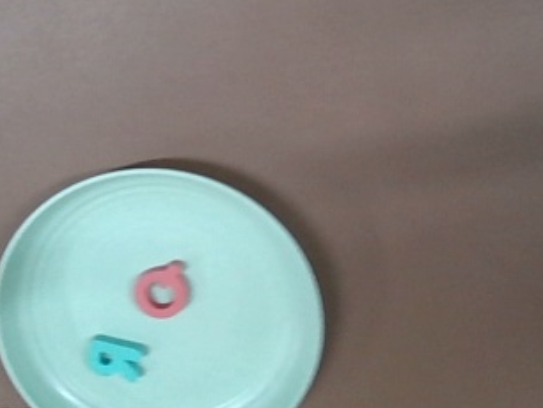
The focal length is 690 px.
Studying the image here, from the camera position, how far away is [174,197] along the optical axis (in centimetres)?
41.2

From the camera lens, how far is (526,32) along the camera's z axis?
0.39 metres

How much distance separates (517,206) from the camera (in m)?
0.41

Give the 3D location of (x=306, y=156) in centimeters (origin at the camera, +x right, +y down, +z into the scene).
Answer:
(2.1, -2.8, 41.0)

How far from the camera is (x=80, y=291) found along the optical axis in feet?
1.43

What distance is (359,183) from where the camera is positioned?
414 mm

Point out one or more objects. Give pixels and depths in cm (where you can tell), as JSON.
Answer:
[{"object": "red ring-shaped letter", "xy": [162, 288]}, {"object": "teal letter", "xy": [118, 359], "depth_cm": 44.2}, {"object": "mint green plate", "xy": [242, 378], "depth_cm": 44.7}]

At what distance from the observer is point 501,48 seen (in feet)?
1.27

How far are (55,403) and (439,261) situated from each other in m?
0.26

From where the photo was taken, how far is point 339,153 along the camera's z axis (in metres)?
0.41

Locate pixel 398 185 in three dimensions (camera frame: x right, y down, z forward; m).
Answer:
(0.076, -0.011, 0.413)

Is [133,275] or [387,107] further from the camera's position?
[133,275]

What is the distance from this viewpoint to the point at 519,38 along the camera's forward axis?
0.39m

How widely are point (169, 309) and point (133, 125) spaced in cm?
11.6

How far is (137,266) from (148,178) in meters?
0.06

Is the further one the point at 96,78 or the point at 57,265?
the point at 57,265

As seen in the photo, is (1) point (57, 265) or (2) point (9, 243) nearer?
(2) point (9, 243)

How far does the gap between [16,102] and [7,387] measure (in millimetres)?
193
